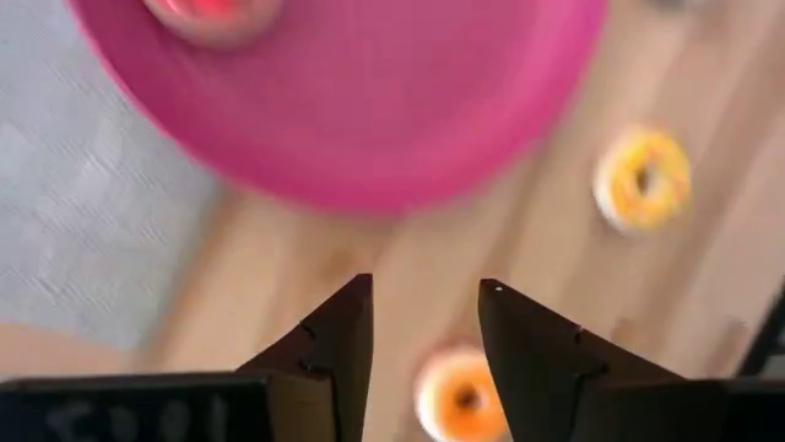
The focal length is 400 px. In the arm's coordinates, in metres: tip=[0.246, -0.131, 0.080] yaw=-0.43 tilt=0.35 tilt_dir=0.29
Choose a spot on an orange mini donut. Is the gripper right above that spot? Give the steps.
Orange mini donut: pixel (456, 398)
Where the gripper would land: (367, 242)
Error right in the picture ≈ 0.044 m
Error up in the picture ≈ -0.082 m
Picture right, in the arm's axes = (cos(yaw), sin(yaw)) = (cos(-0.43), sin(-0.43)) = (0.909, -0.417)
Picture up, in the arm's axes = (-sin(yaw), cos(yaw)) = (0.417, 0.909)
Move = error right * picture right + error up * picture up = 0.044 * (0.909, -0.417) + (-0.082) * (0.417, 0.909) = (0.006, -0.093) m
Goal = tip + move = (0.246, -0.131) + (0.006, -0.093) = (0.252, -0.224) m
Length of the move = sqrt(0.006^2 + (-0.093)^2) = 0.093 m
Lined up (within 0.02 m)? 0.093 >= 0.02, so no
